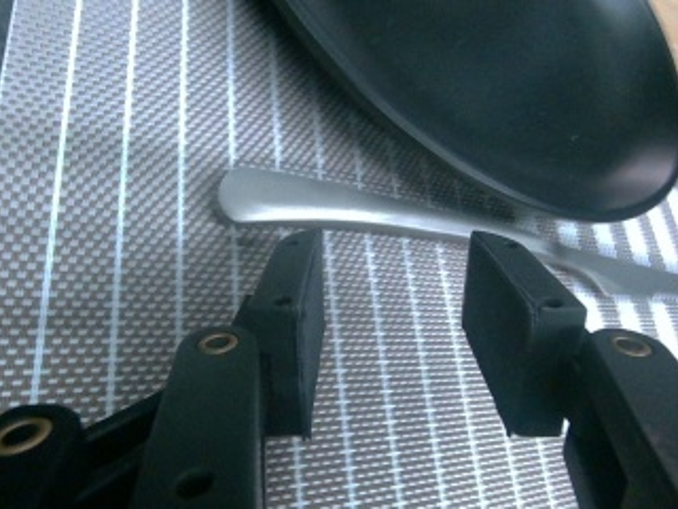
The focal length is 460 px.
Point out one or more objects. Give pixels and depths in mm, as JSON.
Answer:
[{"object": "silver utensil handle", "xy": [329, 208], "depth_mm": 132}]

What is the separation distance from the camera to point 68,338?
96 mm

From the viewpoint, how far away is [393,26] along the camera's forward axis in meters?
0.164

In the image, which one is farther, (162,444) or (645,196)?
(645,196)

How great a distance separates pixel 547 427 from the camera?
8.0cm

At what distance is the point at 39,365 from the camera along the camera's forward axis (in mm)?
92

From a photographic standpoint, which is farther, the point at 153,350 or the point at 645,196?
the point at 645,196

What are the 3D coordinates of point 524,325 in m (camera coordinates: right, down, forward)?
(0.031, 0.012, 0.076)

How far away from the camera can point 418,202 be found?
0.149 m

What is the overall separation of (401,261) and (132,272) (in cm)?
7.3

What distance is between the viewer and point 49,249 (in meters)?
0.100

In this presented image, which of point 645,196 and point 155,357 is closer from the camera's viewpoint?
point 155,357

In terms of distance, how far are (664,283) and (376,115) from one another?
0.159 m

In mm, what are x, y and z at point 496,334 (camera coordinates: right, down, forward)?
(30, 15, 88)

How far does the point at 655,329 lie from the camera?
18.0cm

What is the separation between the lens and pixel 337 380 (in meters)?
0.117

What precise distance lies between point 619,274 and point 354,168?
0.119 m

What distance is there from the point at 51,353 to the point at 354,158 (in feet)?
0.311
